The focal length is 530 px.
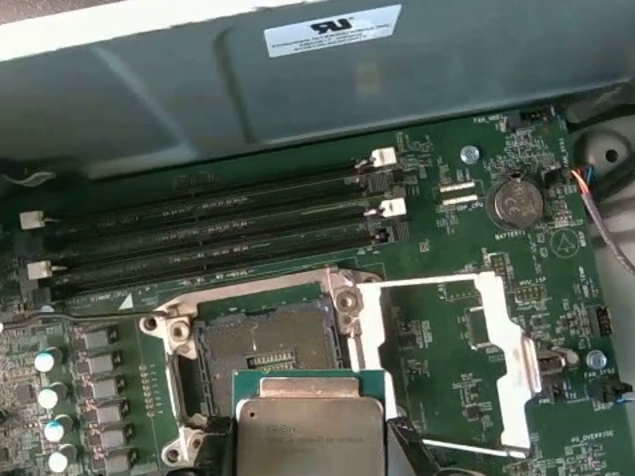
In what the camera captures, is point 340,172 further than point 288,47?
Yes

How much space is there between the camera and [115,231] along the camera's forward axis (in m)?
0.22

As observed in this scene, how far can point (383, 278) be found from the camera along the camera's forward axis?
226 mm

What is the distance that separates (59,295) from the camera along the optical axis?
21.3 cm

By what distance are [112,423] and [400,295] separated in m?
0.13

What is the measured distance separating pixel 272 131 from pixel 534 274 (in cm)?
12.6

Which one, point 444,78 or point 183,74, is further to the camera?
point 444,78

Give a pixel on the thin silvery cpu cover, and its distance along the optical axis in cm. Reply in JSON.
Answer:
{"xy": [516, 362], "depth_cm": 17.5}

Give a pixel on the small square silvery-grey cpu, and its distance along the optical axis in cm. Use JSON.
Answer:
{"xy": [310, 463], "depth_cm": 14.5}

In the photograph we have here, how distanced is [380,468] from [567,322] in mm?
125

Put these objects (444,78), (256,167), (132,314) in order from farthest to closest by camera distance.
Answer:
(256,167) > (132,314) > (444,78)

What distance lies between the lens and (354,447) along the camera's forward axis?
0.15 m

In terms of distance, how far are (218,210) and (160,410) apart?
0.09 m

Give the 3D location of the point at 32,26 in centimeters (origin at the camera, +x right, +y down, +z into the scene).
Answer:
(-4.2, -3.1, 7.4)

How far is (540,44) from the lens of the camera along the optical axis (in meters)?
0.16

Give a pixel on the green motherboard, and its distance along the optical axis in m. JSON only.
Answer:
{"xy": [480, 236], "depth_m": 0.229}

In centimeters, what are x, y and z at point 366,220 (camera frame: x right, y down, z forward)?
(2.0, -0.7, 22.2)

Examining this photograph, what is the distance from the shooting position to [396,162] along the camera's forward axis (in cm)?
22.8

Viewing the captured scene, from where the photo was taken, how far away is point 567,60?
0.18 metres

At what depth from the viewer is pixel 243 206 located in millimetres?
221
